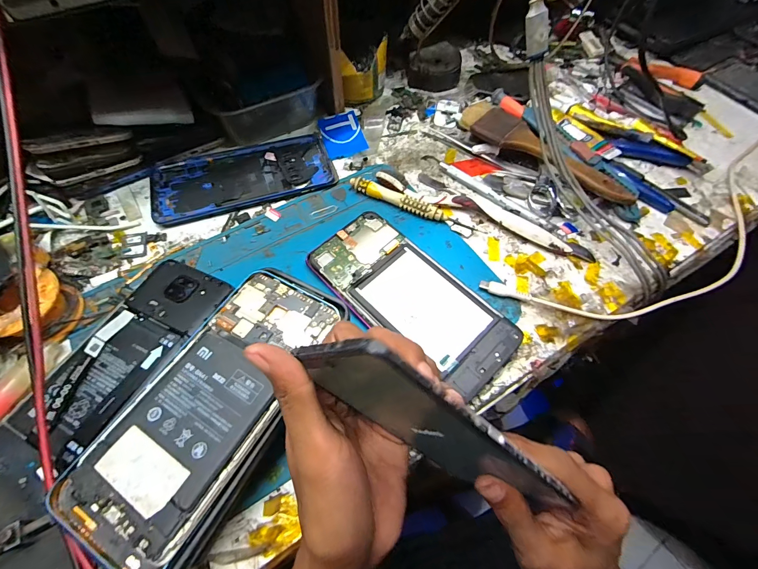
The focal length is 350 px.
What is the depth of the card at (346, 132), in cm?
36.0
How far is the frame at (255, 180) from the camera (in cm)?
32.8
